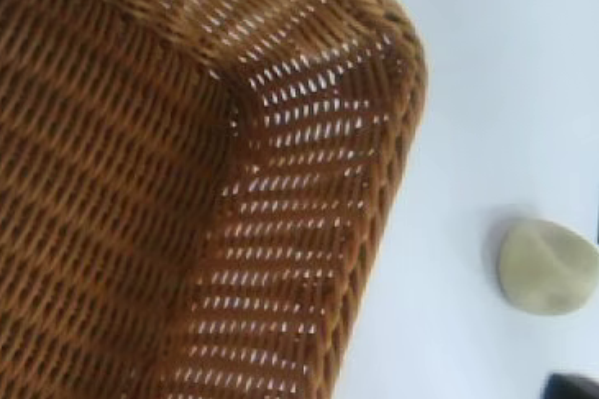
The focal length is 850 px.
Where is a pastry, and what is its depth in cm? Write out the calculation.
Location: (548, 263)
Edges: (500, 246), (593, 293)
Size in the image = √((593 - 500)² + (293 - 246)²) = 104 px
Physical size ≈ 5.8 cm
Depth = focal length × physical size / size in the image = 850 × 5.8 / 104 = 47.4 cm
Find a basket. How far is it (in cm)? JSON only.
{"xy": [92, 266], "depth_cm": 33.1}
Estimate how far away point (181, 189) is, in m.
0.36
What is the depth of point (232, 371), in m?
0.32
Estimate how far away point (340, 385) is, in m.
0.43
